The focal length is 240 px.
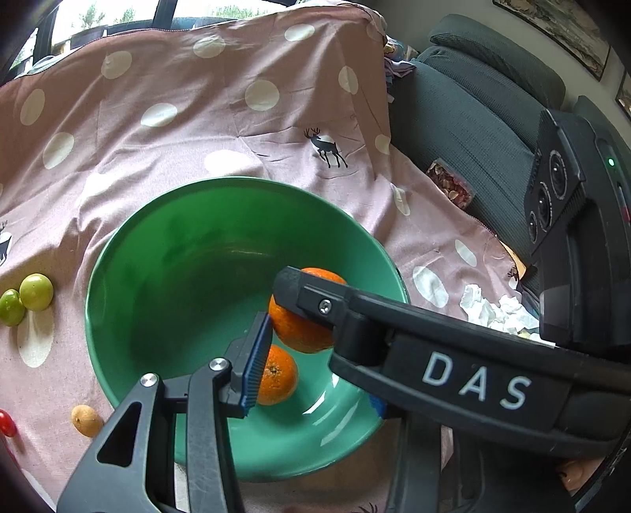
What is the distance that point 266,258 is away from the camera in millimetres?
226

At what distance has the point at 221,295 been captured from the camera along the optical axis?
19.7 cm

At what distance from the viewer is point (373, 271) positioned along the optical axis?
189 mm

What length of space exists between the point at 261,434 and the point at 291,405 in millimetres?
34

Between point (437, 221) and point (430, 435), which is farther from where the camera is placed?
point (437, 221)

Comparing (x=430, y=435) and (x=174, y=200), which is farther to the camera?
(x=174, y=200)

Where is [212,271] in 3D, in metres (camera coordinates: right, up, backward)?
(-0.093, -0.012, -0.204)

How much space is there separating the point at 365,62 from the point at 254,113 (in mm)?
289

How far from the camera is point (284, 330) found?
109 mm

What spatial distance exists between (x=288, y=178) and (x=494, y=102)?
2.332 feet

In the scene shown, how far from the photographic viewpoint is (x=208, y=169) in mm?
292

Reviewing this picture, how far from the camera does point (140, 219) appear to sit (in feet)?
0.43

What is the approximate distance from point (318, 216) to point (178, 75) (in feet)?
1.38

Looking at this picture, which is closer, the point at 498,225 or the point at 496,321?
the point at 496,321

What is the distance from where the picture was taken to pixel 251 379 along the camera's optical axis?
73 millimetres

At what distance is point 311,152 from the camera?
1.297 ft

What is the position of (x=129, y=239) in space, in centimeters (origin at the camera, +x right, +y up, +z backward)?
(-12.5, 1.3, -12.7)
